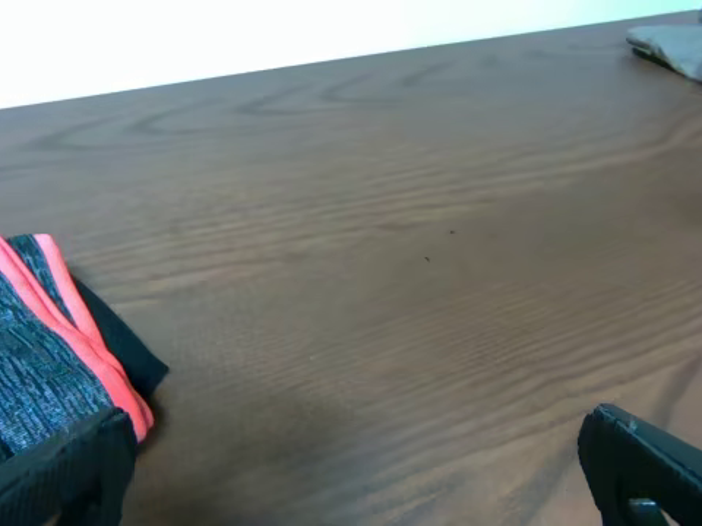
Give me the depth of the surface at <398, 291>. Answer in mm.
320
Tell me how far it is between the surface at <68, 422> and the surface at <525, 370>. Answer in mm.
230
Give me the direct distance from the surface at <187, 458> to the surface at <442, 484>. Answer in mm.
125
How far is it from the surface at <679, 78> over to the surface at <78, 158> (mm)?
726
is the camera less than 300 millimeters away from the surface at <187, 458>
Yes or no?
yes
Which of the two, the surface at <679, 78> or the surface at <525, 370>, is further from the camera?
surface at <679, 78>
depth from camera for the surface at <78, 158>
Answer in mm.
434
What's the camera's distance to the surface at <68, 422> (mm)?
185
